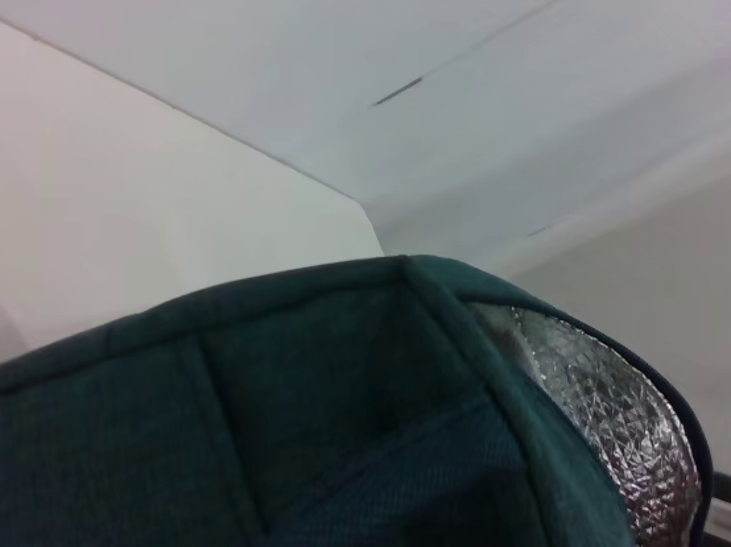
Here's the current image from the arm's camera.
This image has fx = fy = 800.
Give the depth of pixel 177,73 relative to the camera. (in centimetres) 52
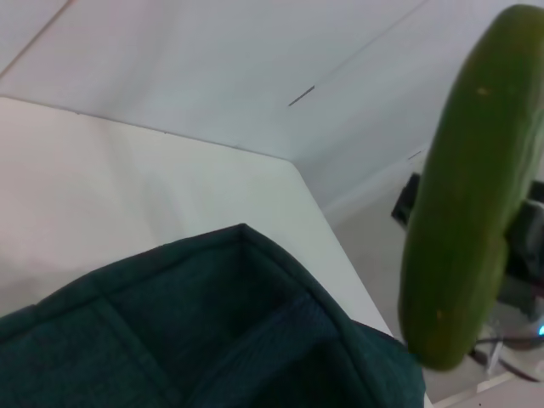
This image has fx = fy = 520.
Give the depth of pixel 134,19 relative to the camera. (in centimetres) 41
